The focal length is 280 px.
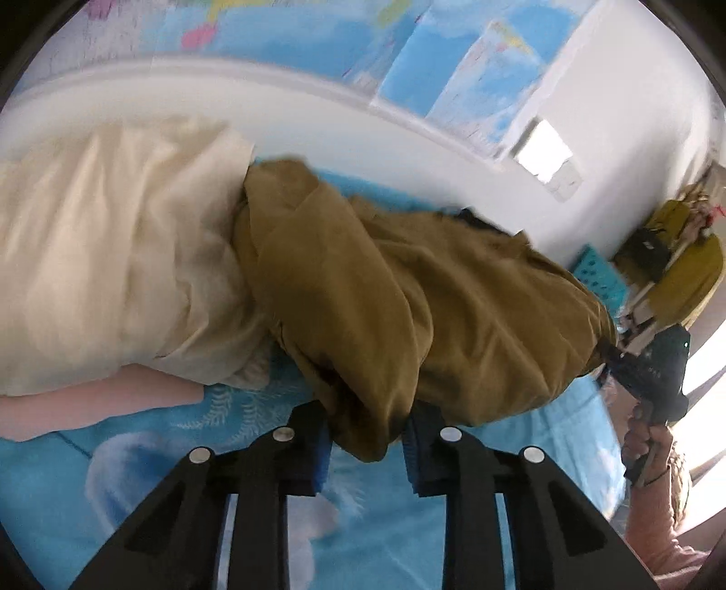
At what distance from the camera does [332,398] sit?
0.313ft

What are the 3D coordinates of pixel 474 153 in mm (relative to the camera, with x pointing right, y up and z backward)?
(164, 235, -344)

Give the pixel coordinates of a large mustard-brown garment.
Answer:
[409, 309]

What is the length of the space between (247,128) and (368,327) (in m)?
0.282

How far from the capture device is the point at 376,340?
0.089 m

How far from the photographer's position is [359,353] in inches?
3.45

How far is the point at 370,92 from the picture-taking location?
0.793 ft

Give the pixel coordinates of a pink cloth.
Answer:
(91, 404)

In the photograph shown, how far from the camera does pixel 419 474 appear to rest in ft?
0.214

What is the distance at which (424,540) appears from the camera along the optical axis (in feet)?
0.469

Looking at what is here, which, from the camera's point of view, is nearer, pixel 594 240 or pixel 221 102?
pixel 221 102

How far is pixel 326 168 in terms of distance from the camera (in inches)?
12.35

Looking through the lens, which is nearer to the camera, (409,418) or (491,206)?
(409,418)

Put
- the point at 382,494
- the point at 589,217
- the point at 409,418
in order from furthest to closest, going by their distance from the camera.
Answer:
1. the point at 589,217
2. the point at 382,494
3. the point at 409,418

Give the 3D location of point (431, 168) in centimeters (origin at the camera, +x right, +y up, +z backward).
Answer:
(9.7, 20.5, -35.3)

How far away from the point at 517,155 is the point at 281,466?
0.502m

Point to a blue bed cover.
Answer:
(136, 477)

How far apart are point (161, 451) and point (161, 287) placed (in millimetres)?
89

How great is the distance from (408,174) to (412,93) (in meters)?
0.120

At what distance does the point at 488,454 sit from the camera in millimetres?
65
